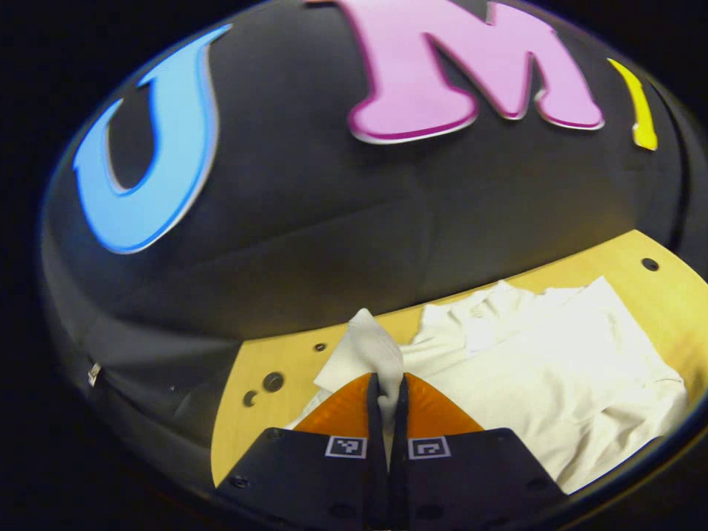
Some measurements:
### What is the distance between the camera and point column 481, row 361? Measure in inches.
about 10.1 in

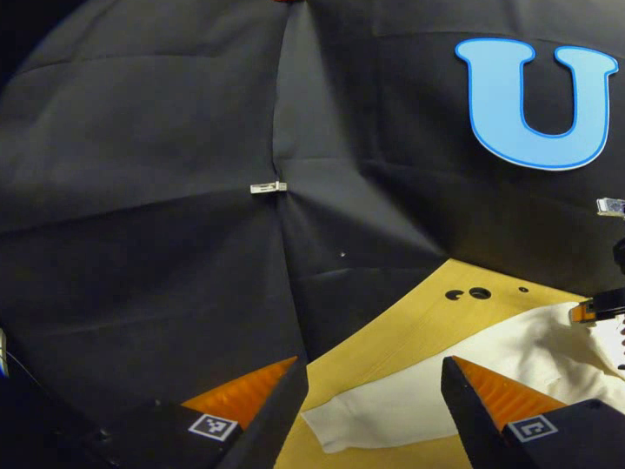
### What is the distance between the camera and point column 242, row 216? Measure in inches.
about 24.6 in

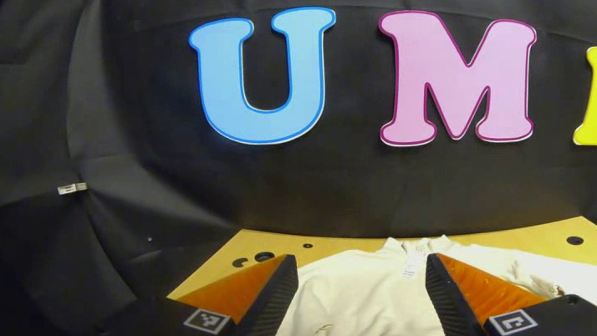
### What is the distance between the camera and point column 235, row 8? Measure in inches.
about 18.8 in

